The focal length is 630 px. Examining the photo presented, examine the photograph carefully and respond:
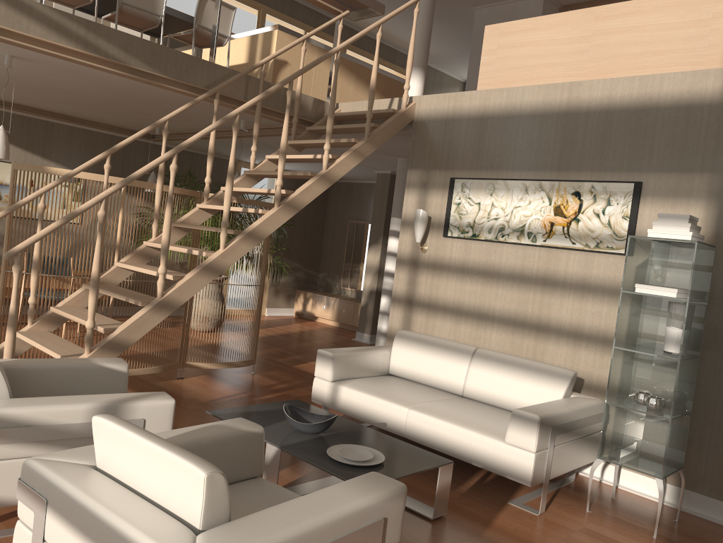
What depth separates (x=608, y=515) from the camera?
359 centimetres

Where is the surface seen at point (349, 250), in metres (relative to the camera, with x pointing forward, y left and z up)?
(10.56, 0.21, 0.35)

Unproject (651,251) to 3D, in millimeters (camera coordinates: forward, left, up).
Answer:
(3781, -1750, 122)

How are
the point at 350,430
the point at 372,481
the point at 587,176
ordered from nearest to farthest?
the point at 372,481, the point at 350,430, the point at 587,176

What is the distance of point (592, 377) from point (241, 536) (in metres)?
3.25

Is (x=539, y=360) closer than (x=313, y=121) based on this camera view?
Yes

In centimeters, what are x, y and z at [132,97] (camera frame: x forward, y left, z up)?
(594, 217, 165)

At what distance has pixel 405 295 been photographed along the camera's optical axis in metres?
5.42

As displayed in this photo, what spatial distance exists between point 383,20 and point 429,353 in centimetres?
268

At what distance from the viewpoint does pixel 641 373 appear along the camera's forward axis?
3784mm

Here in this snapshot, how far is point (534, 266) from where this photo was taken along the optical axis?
15.1 ft

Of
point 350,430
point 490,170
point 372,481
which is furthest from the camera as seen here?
point 490,170

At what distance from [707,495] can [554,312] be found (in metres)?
1.45

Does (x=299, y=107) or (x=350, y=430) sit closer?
(x=350, y=430)

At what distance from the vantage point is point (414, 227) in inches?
212

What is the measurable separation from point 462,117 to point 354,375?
2258mm

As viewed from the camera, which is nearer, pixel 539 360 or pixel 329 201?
pixel 539 360

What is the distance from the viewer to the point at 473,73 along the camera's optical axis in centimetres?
942

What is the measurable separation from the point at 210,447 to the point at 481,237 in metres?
3.11

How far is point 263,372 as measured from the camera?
20.1 ft

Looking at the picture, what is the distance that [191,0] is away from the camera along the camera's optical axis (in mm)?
8670

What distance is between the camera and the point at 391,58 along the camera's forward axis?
11.8 meters

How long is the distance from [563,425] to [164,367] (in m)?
3.29
